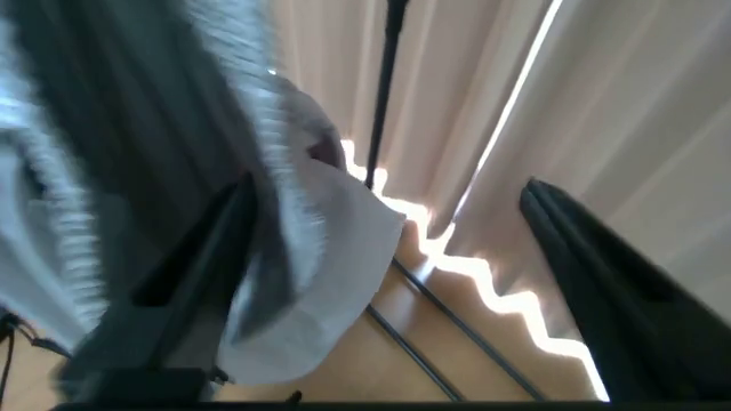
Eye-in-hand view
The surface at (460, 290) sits 109.0 cm from the camera.
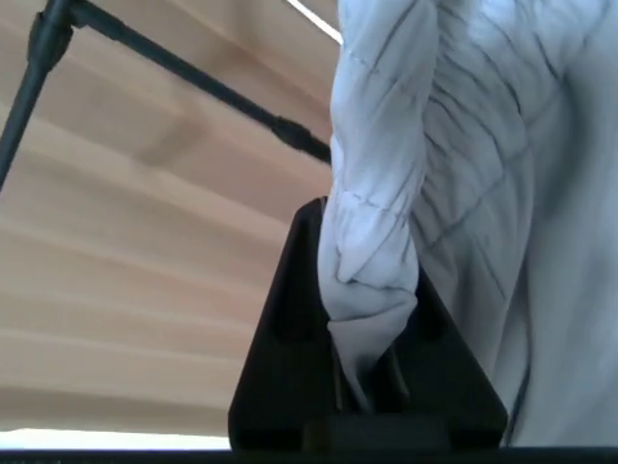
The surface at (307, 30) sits 74.2 cm from the camera.
